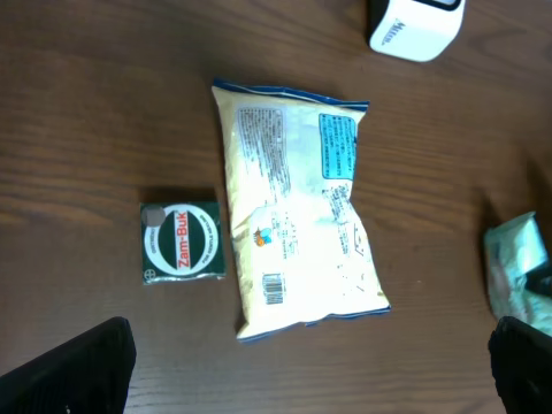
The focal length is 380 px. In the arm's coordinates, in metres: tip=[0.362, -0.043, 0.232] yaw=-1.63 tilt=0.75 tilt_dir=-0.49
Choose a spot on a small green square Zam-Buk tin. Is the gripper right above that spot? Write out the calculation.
Small green square Zam-Buk tin: pixel (182, 225)
Spot straight below the gripper: (204, 301)
Offset right in the picture ≈ -0.024 m
Offset up in the picture ≈ 0.060 m
Picture right, in the arm's axes = (cos(yaw), sin(yaw)) = (cos(-1.63), sin(-1.63)) = (-0.059, -0.998)
Picture up, in the arm's axes = (-sin(yaw), cos(yaw)) = (0.998, -0.059)
Move = offset right × picture right + offset up × picture up = -0.024 × (-0.059, -0.998) + 0.060 × (0.998, -0.059) = (0.061, 0.020) m
Goal = tip + move = (0.362, -0.043) + (0.061, 0.020) = (0.423, -0.023) m
Length of the move = √(0.061² + 0.020²) = 0.064 m
Lined up (within 0.02 m)? 0.064 ≥ 0.02, so no
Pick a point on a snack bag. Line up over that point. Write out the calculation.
Snack bag: pixel (307, 275)
Spot straight below the gripper: (204, 301)
Offset right in the picture ≈ 0.076 m
Offset up in the picture ≈ 0.023 m
Picture right, in the arm's axes = (cos(yaw), sin(yaw)) = (cos(-1.63), sin(-1.63)) = (-0.059, -0.998)
Picture up, in the arm's axes = (-sin(yaw), cos(yaw)) = (0.998, -0.059)
Move = offset right × picture right + offset up × picture up = 0.076 × (-0.059, -0.998) + 0.023 × (0.998, -0.059) = (0.018, -0.077) m
Goal = tip + move = (0.362, -0.043) + (0.018, -0.077) = (0.380, -0.120) m
Length of the move = √(0.018² + (-0.077)²) = 0.079 m
Lined up already (within 0.02 m)? 0.079 ≥ 0.02, so no
